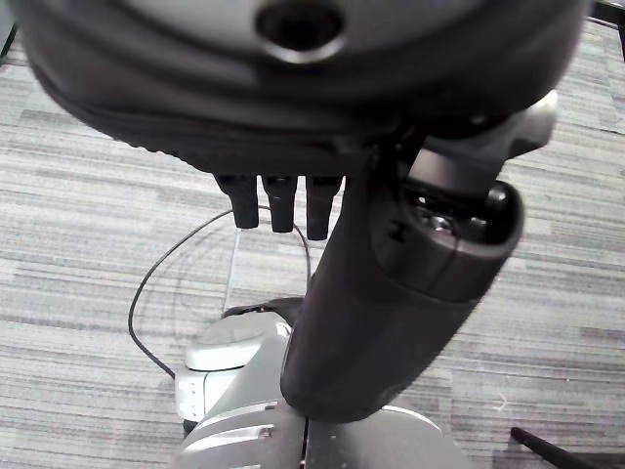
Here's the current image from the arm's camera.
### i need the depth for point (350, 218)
I'd estimate 8.2 cm.

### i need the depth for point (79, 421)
I'd estimate 52.0 cm.

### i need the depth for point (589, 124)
I'd estimate 80.3 cm.

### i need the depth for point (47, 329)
I'd estimate 54.7 cm.

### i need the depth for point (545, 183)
I'd estimate 74.4 cm.

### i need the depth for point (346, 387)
I'd estimate 11.5 cm.

